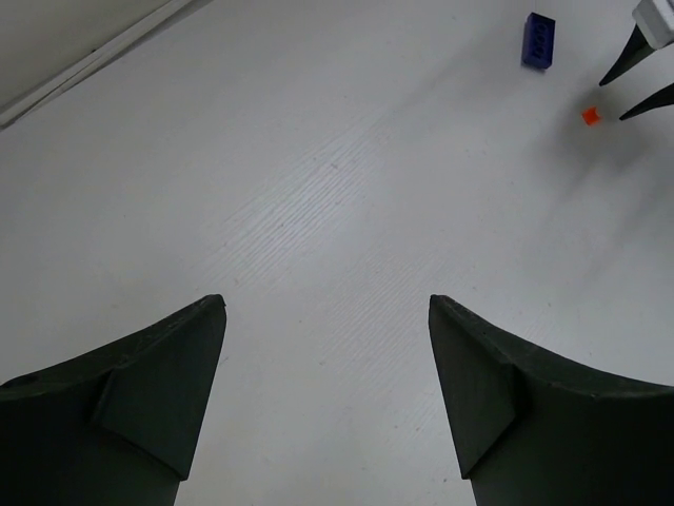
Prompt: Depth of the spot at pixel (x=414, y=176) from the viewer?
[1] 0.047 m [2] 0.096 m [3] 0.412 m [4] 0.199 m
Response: 3

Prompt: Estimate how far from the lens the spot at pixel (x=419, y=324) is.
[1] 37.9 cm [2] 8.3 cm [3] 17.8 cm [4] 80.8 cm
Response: 1

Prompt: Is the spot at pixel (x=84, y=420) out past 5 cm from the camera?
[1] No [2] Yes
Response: 2

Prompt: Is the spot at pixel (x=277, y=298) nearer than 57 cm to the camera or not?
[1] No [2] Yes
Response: 2

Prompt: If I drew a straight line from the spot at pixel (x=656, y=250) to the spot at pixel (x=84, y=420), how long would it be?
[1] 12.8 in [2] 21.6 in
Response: 2

